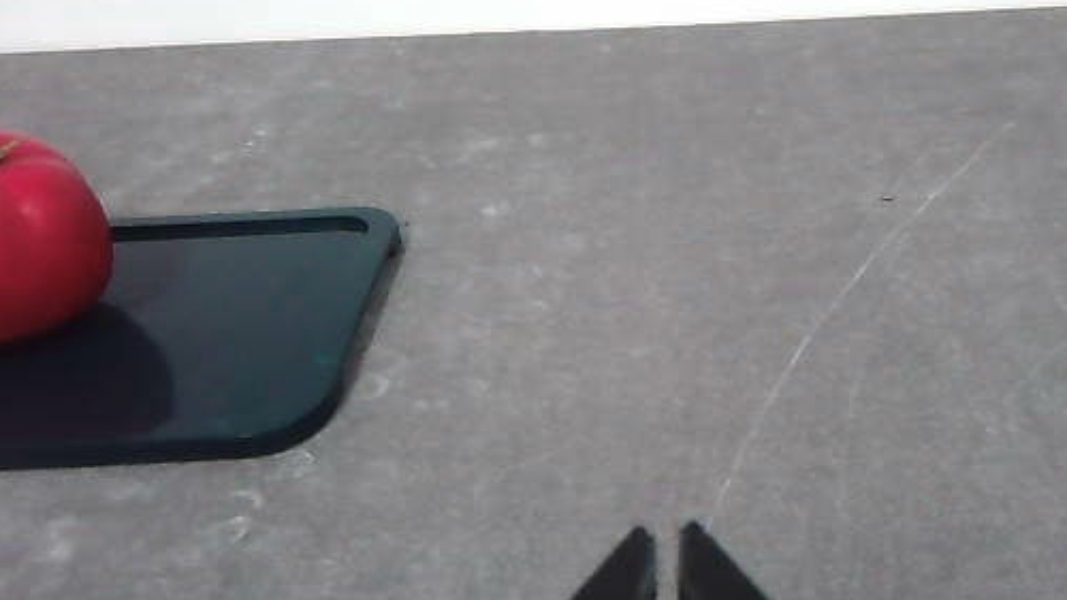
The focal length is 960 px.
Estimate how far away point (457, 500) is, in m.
0.294
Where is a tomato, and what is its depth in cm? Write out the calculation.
Pixel: (35, 223)
Opposite edges: (37, 139), (37, 332)
Size in the image = 332 - 139 = 193 px
Actual size ≈ 7.1 cm
Distance from the camera = focal length · actual size / size in the image = 960 · 7.1 / 193 = 35.3 cm
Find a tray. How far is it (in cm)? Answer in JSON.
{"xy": [214, 344], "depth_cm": 35.9}
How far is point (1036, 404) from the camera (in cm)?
32.4
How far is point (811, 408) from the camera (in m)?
0.325
